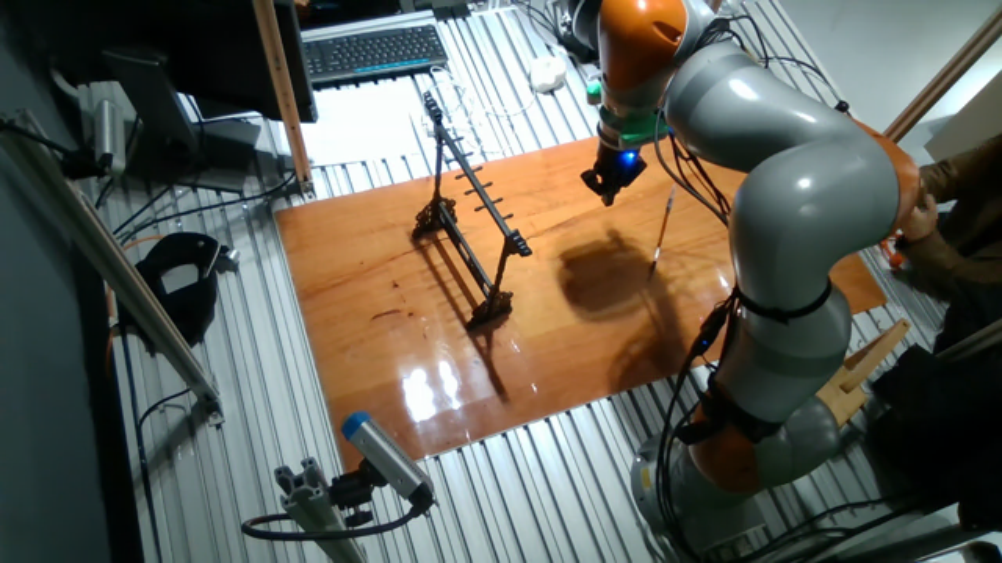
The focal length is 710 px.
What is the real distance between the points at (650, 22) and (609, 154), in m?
0.274
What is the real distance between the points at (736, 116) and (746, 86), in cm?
3.9
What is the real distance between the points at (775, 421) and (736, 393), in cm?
5.8
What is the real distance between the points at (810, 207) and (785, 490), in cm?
43.8
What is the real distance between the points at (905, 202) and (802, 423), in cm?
35.3
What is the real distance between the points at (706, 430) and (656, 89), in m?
0.508
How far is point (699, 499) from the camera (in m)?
1.145
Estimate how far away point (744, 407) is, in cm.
92.1
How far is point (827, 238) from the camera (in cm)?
75.1
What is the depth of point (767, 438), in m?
0.925
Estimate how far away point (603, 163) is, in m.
1.240
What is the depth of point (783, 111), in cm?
84.6
